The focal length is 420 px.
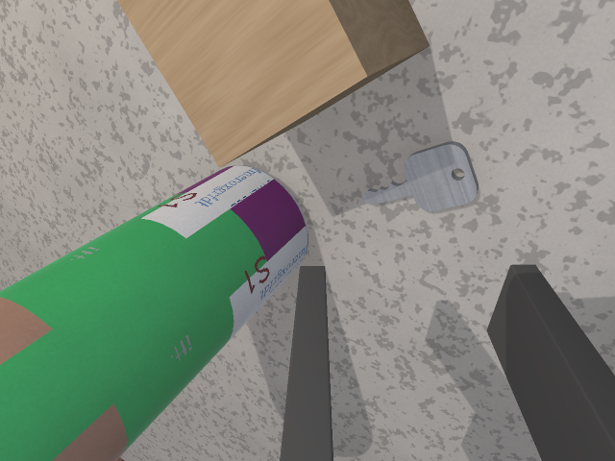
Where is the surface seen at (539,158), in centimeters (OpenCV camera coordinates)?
(6.6, -2.0, 12.1)

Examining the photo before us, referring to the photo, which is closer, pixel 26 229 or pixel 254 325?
pixel 254 325

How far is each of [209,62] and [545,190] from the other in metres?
0.100

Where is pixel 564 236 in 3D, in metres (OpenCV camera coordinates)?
(0.077, 0.002, 0.128)

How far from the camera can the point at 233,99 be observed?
0.335 ft

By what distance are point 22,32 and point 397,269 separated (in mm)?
207

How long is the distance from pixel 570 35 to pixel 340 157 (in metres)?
0.074

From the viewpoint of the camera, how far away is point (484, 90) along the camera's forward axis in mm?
120

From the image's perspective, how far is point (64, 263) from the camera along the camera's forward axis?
112 mm

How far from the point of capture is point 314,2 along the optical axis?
0.083 metres

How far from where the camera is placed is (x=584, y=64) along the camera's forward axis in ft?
0.349

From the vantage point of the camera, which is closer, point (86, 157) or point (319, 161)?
point (319, 161)

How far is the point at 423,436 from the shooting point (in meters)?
0.199

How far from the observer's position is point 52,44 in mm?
197

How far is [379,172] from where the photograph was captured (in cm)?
14.7

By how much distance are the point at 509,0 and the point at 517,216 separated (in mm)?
61

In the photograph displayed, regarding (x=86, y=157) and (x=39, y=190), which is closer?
(x=86, y=157)
